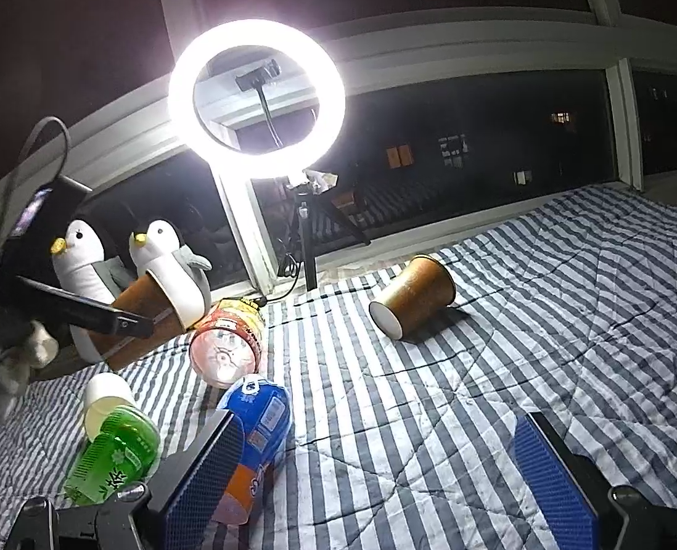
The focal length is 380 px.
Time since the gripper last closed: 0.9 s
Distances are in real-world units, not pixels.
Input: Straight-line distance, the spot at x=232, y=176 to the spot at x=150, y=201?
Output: 198 mm
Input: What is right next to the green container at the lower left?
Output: A white cup is right next to the green container.
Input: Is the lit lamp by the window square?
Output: No, the lit lamp is ring-shaped.
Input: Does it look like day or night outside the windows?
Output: It looks like night, as it is dark outside the windows.
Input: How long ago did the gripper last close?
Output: 0.9 s ago
